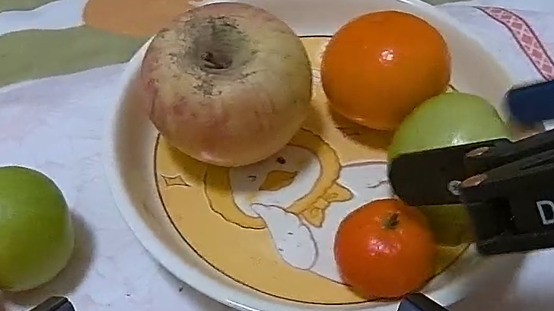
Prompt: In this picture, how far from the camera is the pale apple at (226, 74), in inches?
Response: 8.6 in.

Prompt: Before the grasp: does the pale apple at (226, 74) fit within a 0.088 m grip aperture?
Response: Yep.

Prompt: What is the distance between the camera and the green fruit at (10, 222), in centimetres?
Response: 20.7 cm.

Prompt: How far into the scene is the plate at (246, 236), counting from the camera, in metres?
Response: 0.240 m.

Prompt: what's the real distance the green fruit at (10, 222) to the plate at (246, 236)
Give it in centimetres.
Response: 9.8 cm.

